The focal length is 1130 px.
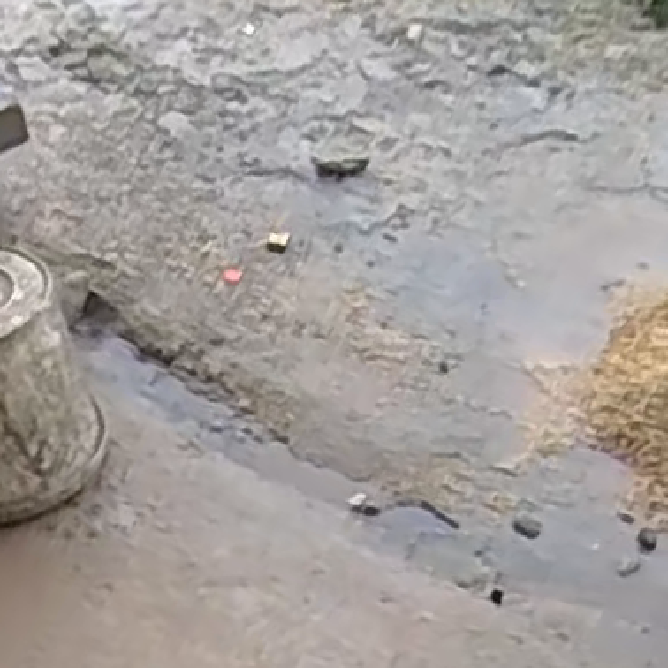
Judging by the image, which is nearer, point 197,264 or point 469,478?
point 469,478

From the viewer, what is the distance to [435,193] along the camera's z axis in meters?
2.389

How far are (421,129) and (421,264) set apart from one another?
1.631ft

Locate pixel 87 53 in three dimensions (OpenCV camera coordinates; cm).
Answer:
(-55.0, -62.4, 260.4)

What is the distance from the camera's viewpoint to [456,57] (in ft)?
8.945

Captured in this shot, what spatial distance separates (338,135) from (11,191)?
70.0 cm

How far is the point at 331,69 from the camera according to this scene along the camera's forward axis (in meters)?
2.681

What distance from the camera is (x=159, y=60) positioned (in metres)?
2.693

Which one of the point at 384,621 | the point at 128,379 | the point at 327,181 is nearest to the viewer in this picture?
the point at 384,621

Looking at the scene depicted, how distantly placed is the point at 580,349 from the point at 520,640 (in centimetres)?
63.1

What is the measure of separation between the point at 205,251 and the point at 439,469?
0.678 meters

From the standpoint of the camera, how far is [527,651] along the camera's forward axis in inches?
56.84

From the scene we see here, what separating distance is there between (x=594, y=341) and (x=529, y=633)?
2.086 feet

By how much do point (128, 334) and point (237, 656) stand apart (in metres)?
0.739

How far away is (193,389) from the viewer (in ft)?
6.338

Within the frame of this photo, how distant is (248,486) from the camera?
173.3 cm

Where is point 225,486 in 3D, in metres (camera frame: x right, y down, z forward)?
(-0.168, 0.236, 1.739)

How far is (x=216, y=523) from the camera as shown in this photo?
166.8cm

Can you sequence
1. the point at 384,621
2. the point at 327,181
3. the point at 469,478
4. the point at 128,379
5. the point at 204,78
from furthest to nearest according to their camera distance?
the point at 204,78 → the point at 327,181 → the point at 128,379 → the point at 469,478 → the point at 384,621

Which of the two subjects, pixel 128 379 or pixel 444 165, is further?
pixel 444 165

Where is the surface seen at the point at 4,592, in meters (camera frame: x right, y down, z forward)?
(-0.456, 0.358, 1.560)

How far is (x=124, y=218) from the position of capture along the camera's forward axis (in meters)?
2.205

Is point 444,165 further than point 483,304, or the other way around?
point 444,165
